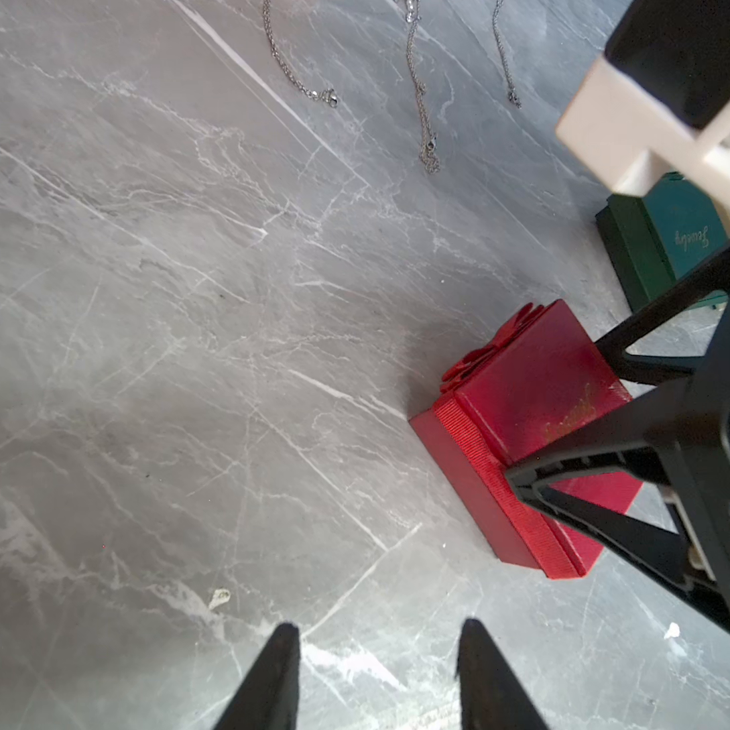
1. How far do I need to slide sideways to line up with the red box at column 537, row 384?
6.7cm to the right.
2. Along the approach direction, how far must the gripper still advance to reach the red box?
11.4cm.
